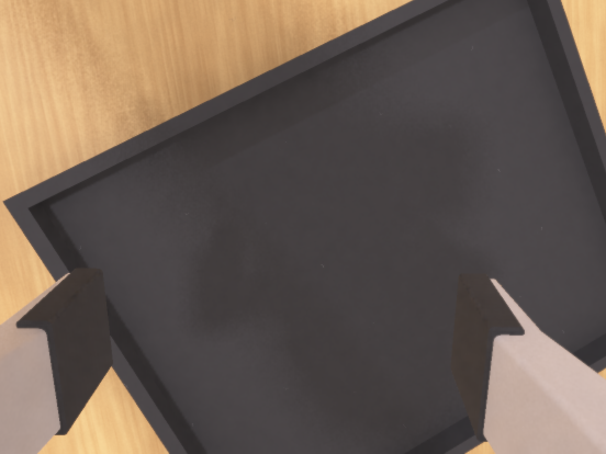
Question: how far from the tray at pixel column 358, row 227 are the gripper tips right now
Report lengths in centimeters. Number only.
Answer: 12.1

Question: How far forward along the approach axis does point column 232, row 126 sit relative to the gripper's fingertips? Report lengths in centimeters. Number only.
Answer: 11.1

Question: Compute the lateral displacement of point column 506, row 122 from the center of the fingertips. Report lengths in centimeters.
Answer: right by 9.5

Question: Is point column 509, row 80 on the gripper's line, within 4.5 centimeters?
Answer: nope

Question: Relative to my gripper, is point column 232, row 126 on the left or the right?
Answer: left

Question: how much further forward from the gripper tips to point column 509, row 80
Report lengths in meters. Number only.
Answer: 0.140

